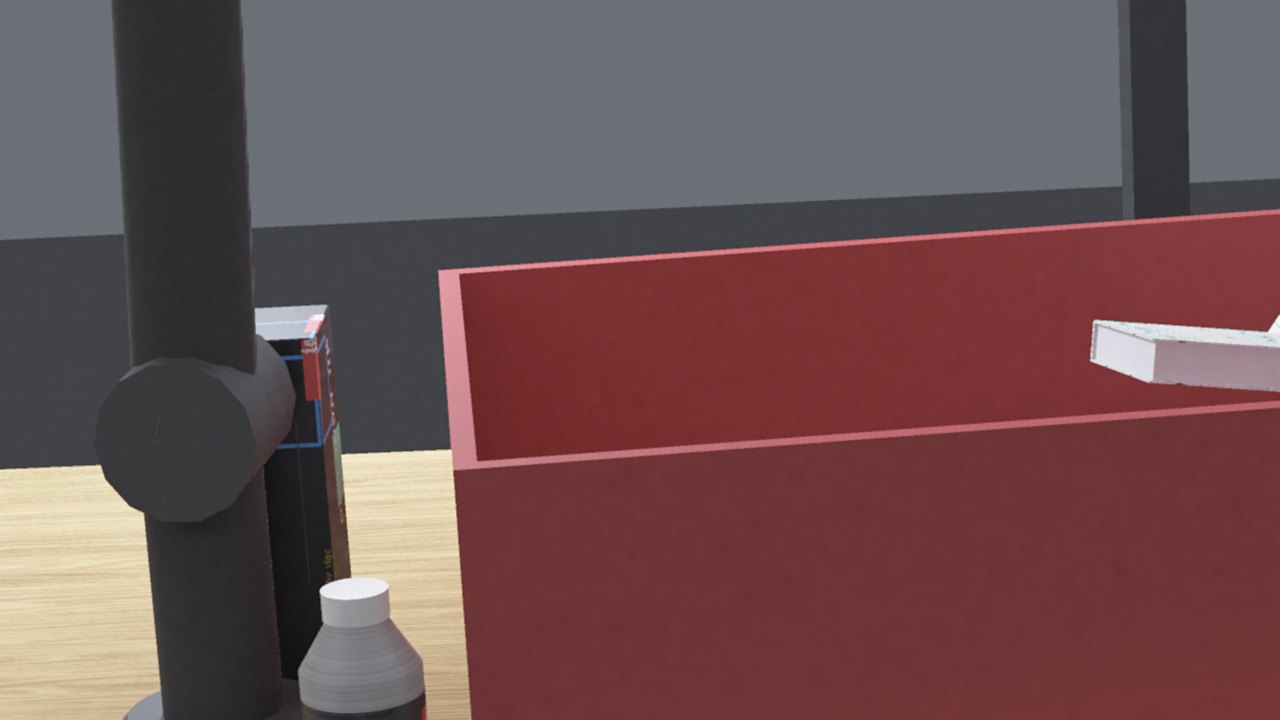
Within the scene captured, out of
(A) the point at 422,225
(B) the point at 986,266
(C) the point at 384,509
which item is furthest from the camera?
(A) the point at 422,225

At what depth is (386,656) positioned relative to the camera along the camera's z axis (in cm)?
151.0

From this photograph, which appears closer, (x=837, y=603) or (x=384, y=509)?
(x=837, y=603)

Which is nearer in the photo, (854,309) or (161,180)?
(161,180)

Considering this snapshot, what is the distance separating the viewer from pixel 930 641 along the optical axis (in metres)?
1.539

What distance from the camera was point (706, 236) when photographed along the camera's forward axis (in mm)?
6015

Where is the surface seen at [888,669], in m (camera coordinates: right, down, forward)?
(0.110, 0.138, 1.541)

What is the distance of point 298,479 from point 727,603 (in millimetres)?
248

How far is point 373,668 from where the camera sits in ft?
4.941

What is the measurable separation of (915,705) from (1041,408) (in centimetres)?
41.1

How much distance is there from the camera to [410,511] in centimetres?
204.6

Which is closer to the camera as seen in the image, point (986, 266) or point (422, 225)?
point (986, 266)

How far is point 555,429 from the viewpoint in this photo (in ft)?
6.255

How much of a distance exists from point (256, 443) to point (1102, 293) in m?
0.563

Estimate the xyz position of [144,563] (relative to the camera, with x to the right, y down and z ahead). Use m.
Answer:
(-0.282, 0.116, 1.976)

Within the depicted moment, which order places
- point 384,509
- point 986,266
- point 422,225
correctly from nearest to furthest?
point 986,266
point 384,509
point 422,225

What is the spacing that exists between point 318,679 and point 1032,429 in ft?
1.084

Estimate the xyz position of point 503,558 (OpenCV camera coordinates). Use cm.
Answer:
(-6.0, 8.7, 151.6)

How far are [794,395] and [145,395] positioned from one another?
474 mm

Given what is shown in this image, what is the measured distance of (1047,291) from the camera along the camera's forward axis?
190.8 cm

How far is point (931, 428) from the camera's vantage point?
1.524 metres

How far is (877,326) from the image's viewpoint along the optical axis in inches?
75.02

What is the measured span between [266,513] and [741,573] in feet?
0.757
